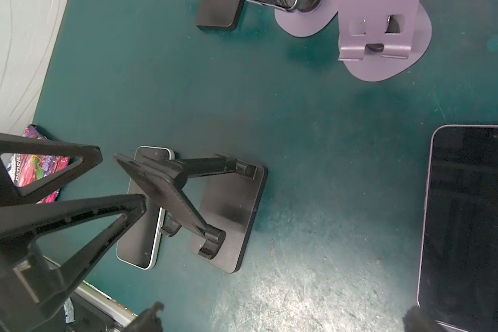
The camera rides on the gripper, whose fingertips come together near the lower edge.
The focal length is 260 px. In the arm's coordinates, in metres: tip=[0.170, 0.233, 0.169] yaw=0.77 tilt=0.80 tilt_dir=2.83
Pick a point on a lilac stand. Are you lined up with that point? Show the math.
Lilac stand: pixel (384, 20)
Spot straight below the gripper: (357, 271)
Gap right in the image ≈ 0.042 m
Gap up in the image ≈ 0.182 m
Image right, in the arm's axes = (cos(yaw), sin(yaw)) = (cos(0.77), sin(0.77)) = (0.718, 0.696)
Image up, in the arm's axes = (-sin(yaw), cos(yaw)) = (-0.696, 0.718)
Move = gap right * image right + gap up * image up = 0.042 * (0.718, 0.696) + 0.182 * (-0.696, 0.718) = (-0.097, 0.160) m
Target = tip + move = (0.170, 0.233) + (-0.097, 0.160) = (0.073, 0.393) m
Length of the move = sqrt((-0.097)^2 + 0.160^2) = 0.187 m
Lined up (within 0.02 m)? 0.187 >= 0.02, so no
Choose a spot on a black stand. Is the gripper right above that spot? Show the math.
Black stand: pixel (235, 186)
Spot straight below the gripper: (357, 271)
Gap right in the image ≈ -0.127 m
Gap up in the image ≈ 0.080 m
Image right, in the arm's axes = (cos(yaw), sin(yaw)) = (cos(0.77), sin(0.77)) = (0.718, 0.696)
Image up, in the arm's axes = (-sin(yaw), cos(yaw)) = (-0.696, 0.718)
Move = gap right * image right + gap up * image up = -0.127 * (0.718, 0.696) + 0.080 * (-0.696, 0.718) = (-0.147, -0.031) m
Target = tip + move = (0.170, 0.233) + (-0.147, -0.031) = (0.023, 0.202) m
Length of the move = sqrt((-0.147)^2 + (-0.031)^2) = 0.150 m
Lined up (within 0.02 m)? 0.150 >= 0.02, so no
